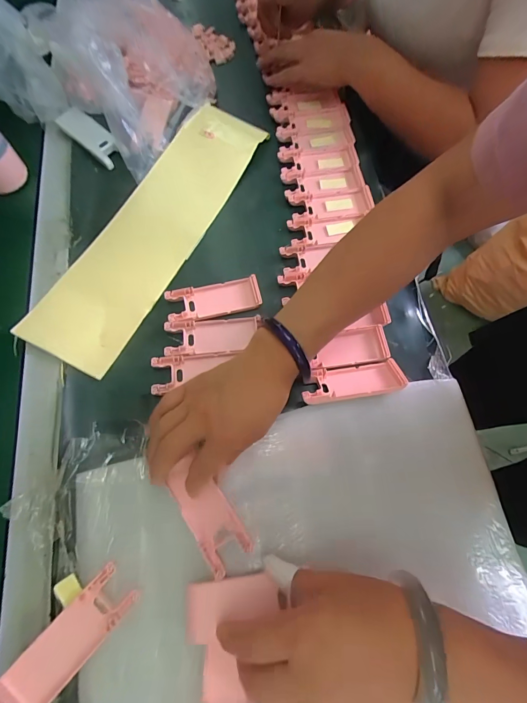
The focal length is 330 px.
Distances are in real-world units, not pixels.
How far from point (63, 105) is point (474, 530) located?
0.721 metres

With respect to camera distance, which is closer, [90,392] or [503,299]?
[90,392]

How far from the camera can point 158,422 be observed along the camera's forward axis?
282 mm

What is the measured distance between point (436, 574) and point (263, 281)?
33.6cm

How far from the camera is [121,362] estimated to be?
13.79 inches

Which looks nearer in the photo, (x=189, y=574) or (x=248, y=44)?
(x=189, y=574)

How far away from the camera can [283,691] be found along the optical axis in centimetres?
20.0

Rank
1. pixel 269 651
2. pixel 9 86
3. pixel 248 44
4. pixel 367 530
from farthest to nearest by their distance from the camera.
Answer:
1. pixel 248 44
2. pixel 9 86
3. pixel 367 530
4. pixel 269 651

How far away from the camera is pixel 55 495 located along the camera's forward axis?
28.0cm

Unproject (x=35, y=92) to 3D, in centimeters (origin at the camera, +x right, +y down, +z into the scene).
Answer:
(-30.6, -34.8, 44.3)

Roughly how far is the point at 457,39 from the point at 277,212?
299mm

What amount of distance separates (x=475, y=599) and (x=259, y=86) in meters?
0.709

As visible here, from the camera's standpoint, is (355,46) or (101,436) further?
(355,46)

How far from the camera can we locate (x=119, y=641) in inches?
10.03

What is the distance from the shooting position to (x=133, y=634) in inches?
10.10

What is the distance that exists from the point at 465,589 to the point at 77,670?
1.053 ft

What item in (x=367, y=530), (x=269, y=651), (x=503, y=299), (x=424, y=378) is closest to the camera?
(x=269, y=651)

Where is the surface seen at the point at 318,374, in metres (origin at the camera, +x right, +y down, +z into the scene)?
(0.058, 0.024, 0.349)

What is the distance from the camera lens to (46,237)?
0.410 metres

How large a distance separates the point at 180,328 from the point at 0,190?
0.304 meters

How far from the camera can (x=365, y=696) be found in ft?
0.629

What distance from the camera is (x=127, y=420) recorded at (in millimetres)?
333

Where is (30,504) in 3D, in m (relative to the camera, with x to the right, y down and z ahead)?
(-0.193, 0.127, 0.274)
